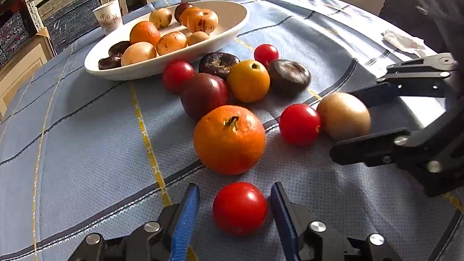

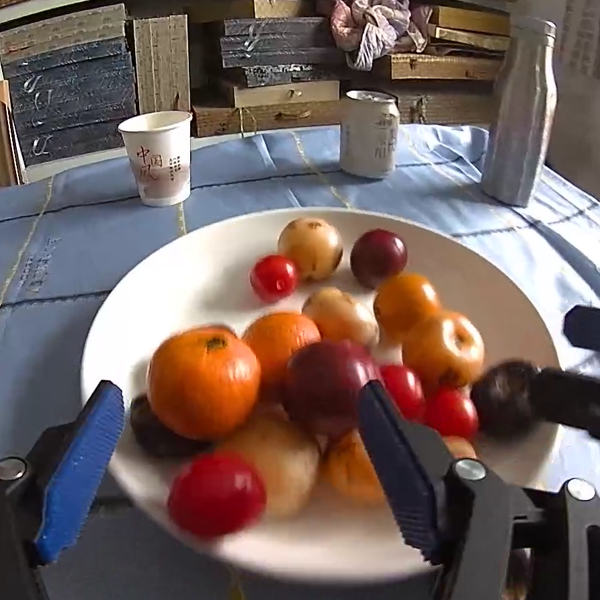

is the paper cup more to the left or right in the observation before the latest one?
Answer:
left
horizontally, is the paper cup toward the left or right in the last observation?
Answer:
left
